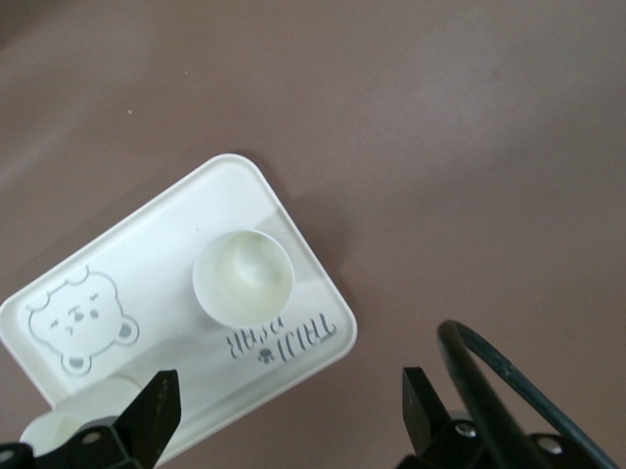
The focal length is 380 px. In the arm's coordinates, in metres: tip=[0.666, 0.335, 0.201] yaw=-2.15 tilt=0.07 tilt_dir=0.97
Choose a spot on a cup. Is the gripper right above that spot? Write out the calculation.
Cup: at (242, 271)
Where the gripper would land: (315, 275)
Gap right in the picture ≈ -0.070 m
Gap up in the picture ≈ 0.004 m
Picture right, in the arm's axes = (cos(yaw), sin(yaw)) = (cos(-2.15), sin(-2.15)) = (-0.547, -0.837)
Picture up, in the arm's axes = (-sin(yaw), cos(yaw)) = (0.837, -0.547)
Move = gap right × picture right + gap up × picture up = -0.070 × (-0.547, -0.837) + 0.004 × (0.837, -0.547) = (0.042, 0.056) m
New position = tip + move = (0.666, 0.335) + (0.042, 0.056) = (0.708, 0.391) m
Distance to move = √(0.042² + 0.056²) = 0.070 m
Lined up (within 0.02 m)? 0.070 ≥ 0.02, so no
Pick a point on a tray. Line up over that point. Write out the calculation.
Tray: at (115, 312)
Where the gripper would land: (315, 275)
Gap right in the picture ≈ -0.198 m
Gap up in the picture ≈ -0.036 m
Picture right, in the arm's axes = (cos(yaw), sin(yaw)) = (cos(-2.15), sin(-2.15)) = (-0.547, -0.837)
Picture up, in the arm's axes = (-sin(yaw), cos(yaw)) = (0.837, -0.547)
Move = gap right × picture right + gap up × picture up = -0.198 × (-0.547, -0.837) + (-0.036) × (0.837, -0.547) = (0.078, 0.185) m
New position = tip + move = (0.666, 0.335) + (0.078, 0.185) = (0.744, 0.520) m
Distance to move = √(0.078² + 0.185²) = 0.201 m
Lined up already (within 0.02 m)? 0.201 ≥ 0.02, so no
